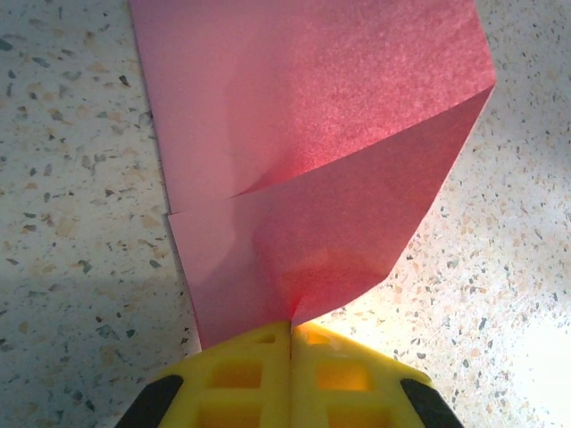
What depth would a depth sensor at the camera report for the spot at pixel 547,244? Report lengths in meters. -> 0.162
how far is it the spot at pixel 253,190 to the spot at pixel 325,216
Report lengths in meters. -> 0.023
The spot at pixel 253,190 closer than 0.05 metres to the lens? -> No.
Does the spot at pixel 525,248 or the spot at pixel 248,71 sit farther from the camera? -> spot at pixel 525,248
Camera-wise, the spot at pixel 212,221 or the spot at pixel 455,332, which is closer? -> spot at pixel 212,221
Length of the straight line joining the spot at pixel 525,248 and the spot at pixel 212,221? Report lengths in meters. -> 0.141
